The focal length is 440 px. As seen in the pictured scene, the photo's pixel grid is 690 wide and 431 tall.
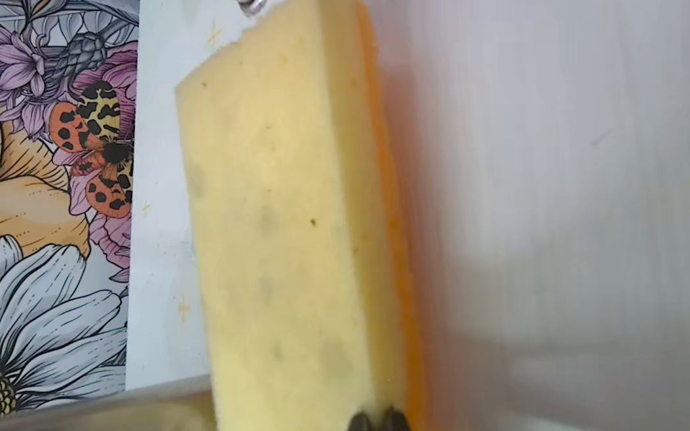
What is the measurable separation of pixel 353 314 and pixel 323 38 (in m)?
0.055

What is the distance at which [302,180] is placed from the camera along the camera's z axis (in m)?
0.102

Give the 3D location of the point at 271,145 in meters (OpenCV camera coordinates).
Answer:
(-0.018, -0.016, 0.110)

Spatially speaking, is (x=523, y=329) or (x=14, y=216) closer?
(x=523, y=329)

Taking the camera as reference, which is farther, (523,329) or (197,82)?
(197,82)

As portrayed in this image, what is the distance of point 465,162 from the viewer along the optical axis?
103mm

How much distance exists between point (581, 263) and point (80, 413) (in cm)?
14.2

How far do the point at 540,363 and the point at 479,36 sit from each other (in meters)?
0.069

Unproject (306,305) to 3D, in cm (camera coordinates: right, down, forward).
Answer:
(-0.8, 1.9, 10.6)

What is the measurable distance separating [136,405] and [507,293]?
0.120m

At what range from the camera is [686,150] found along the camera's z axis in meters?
0.068

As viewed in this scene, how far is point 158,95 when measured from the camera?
0.469 m

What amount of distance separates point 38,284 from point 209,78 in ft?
1.591

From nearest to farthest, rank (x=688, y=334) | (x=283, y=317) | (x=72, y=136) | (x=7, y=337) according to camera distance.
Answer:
(x=688, y=334)
(x=283, y=317)
(x=7, y=337)
(x=72, y=136)

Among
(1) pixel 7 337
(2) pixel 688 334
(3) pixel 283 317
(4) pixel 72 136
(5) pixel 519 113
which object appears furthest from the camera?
(4) pixel 72 136

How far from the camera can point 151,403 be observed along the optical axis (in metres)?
0.150

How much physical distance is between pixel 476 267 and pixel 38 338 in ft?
1.795

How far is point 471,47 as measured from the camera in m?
0.101

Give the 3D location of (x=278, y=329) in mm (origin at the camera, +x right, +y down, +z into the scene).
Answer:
(-16, 27, 116)

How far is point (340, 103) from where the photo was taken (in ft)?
0.305

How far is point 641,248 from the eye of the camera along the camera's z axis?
74mm

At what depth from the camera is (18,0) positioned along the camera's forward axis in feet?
1.631

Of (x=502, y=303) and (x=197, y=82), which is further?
(x=197, y=82)
